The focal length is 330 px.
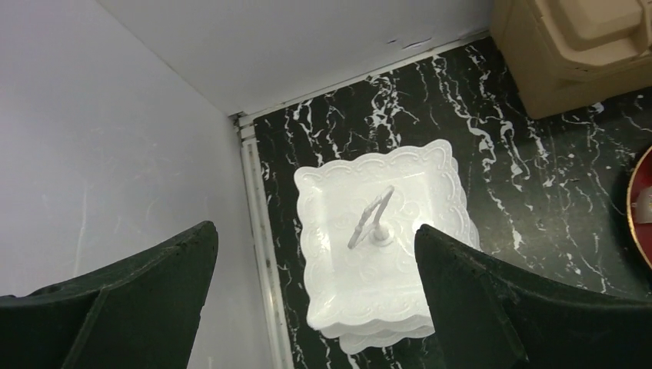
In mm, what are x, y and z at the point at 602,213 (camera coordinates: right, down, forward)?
(406, 37, 472)

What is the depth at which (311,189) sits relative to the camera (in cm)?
31.2

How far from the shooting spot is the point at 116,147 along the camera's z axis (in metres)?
0.38

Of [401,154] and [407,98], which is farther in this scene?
[407,98]

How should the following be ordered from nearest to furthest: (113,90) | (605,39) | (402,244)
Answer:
(402,244), (605,39), (113,90)

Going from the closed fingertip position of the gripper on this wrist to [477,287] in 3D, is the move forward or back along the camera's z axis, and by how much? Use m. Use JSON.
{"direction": "back", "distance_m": 0.060}

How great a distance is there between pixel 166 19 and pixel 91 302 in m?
0.52

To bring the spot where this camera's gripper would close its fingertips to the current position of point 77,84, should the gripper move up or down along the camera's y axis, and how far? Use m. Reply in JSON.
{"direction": "up", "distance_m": 0.127}

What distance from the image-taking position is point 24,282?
0.25 meters

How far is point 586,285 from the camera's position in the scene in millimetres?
453

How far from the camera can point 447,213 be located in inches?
10.94

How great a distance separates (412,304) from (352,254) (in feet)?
0.21

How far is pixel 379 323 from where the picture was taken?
0.903ft

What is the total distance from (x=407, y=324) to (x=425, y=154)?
148 millimetres

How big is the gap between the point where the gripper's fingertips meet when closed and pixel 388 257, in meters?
0.15

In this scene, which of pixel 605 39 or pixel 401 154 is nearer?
pixel 401 154

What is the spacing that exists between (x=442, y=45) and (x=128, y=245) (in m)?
0.61

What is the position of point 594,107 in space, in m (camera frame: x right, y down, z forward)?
(0.431, -0.126, 0.514)

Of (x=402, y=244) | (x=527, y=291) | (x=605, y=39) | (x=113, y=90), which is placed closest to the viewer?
(x=527, y=291)

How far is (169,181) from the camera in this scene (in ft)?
1.49

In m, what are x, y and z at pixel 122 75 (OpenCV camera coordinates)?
(-0.254, -0.144, 0.424)

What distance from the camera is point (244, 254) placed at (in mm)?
598

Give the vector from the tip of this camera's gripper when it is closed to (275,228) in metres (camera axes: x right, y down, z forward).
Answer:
(-0.078, 0.057, 0.456)

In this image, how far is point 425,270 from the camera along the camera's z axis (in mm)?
132

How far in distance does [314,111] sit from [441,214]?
42.8 centimetres

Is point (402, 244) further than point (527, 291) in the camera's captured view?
Yes

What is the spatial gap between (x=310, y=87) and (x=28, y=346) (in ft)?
2.13
